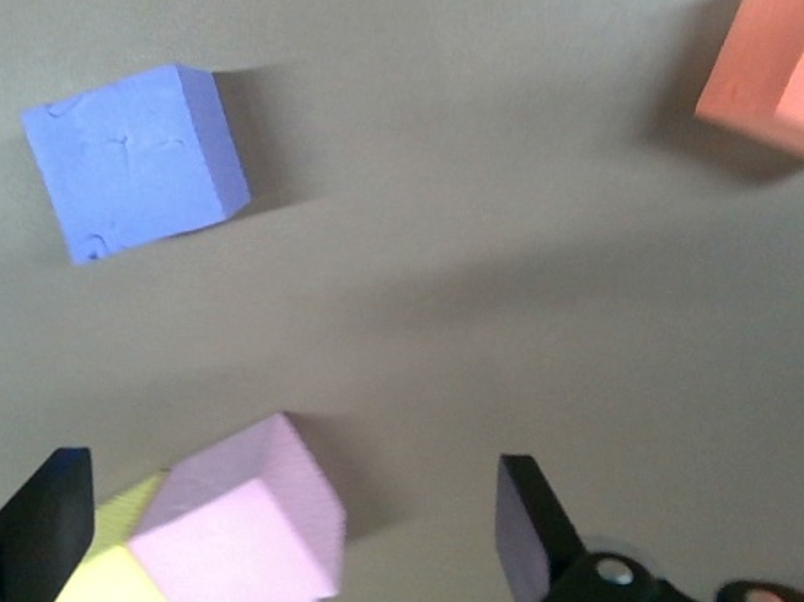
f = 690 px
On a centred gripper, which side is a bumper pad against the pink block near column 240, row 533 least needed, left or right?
right

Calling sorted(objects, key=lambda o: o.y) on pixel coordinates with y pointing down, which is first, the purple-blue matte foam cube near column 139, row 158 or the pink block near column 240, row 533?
the purple-blue matte foam cube

